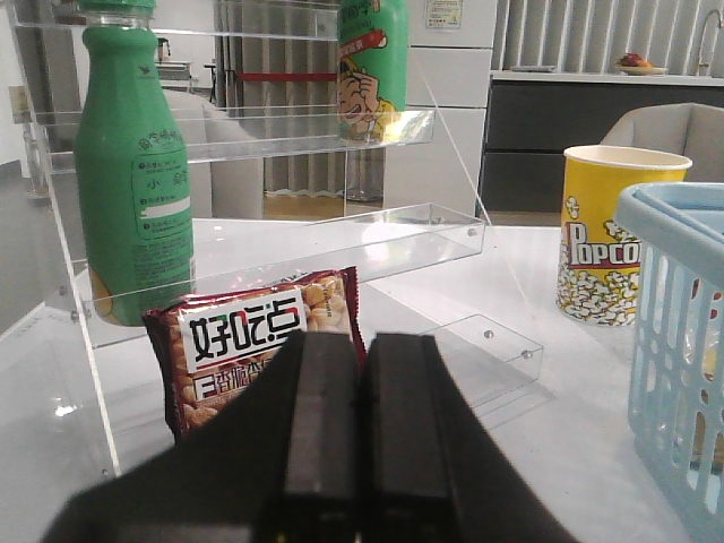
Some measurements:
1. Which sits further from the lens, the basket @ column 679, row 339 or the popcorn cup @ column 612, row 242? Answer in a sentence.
The more distant is the popcorn cup.
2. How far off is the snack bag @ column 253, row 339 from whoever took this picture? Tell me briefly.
Maybe 34.0 cm.
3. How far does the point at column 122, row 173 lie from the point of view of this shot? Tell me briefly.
32.1 cm, roughly.
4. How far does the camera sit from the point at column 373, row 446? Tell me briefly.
Around 7.6 cm.
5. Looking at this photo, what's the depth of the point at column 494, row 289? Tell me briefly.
Around 68.1 cm.
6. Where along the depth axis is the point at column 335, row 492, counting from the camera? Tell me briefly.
Around 7.0 cm.
